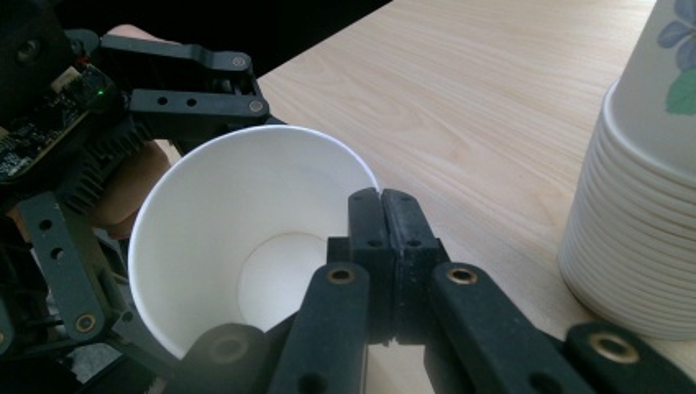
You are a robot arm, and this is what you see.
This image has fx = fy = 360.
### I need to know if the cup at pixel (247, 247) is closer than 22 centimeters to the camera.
Yes

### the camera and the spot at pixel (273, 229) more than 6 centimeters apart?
Yes

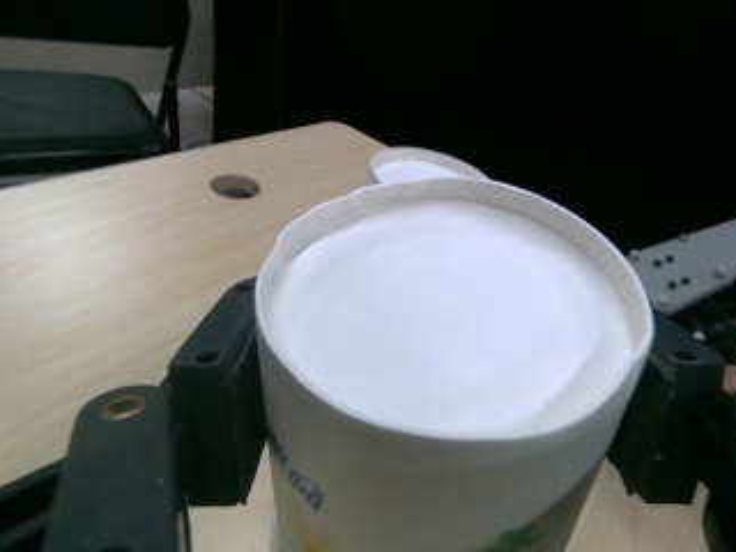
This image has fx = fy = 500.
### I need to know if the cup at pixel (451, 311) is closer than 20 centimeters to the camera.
Yes

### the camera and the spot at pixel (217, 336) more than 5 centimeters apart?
Yes

